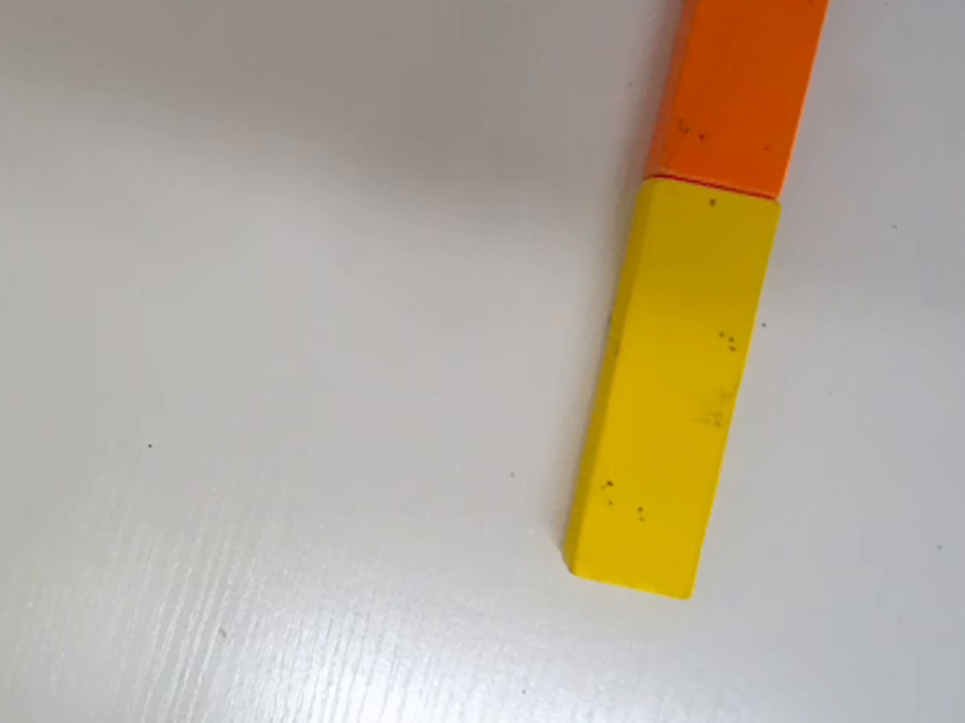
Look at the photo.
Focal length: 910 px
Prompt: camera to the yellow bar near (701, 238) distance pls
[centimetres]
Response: Close to 21 cm.

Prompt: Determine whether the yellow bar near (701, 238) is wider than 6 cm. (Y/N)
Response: N.

